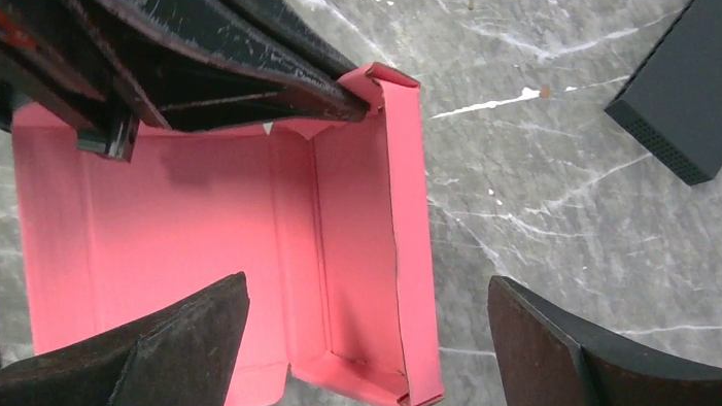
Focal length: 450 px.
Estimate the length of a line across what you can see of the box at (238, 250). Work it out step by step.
Real span ~ 16.0 cm
Opposite edges: (26, 268), (428, 235)
Span in pixels = sqrt((428 - 26)**2 + (268 - 235)**2) = 403 px
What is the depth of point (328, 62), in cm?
16.7
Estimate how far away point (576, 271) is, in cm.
35.8
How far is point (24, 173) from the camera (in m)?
0.17
